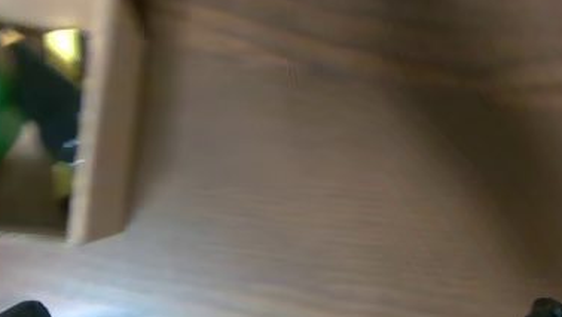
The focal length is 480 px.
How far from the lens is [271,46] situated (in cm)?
34.8

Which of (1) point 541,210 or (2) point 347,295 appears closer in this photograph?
(2) point 347,295

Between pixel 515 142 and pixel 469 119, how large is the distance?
1.58 inches

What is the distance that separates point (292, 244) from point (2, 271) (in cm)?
19.1

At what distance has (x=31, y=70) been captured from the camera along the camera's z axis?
0.957 feet

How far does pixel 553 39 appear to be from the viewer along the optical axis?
375mm

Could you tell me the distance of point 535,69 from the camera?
37.1 cm

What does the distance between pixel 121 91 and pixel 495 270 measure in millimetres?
288

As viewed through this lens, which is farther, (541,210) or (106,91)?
(541,210)

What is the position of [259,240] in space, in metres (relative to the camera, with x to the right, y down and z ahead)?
(-0.015, 0.057, 0.334)

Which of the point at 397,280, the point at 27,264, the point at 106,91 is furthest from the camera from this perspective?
the point at 397,280

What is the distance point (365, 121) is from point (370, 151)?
0.02 meters

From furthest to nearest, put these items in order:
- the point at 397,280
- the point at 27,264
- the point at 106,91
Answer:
the point at 397,280
the point at 27,264
the point at 106,91

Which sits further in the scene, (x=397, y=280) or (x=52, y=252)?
(x=397, y=280)

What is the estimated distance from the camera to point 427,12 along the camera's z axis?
0.36 m

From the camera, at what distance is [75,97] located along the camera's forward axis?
0.29 metres

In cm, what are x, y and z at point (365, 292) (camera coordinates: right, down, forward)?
(5.9, 9.5, 33.9)

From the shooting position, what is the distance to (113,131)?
270 millimetres

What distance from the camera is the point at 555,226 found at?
361mm

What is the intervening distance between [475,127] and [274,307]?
0.20 m

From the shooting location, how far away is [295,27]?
35.1cm

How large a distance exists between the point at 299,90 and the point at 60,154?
0.16 metres

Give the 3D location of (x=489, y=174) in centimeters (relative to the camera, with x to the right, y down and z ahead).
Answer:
(15.6, 1.2, 35.9)
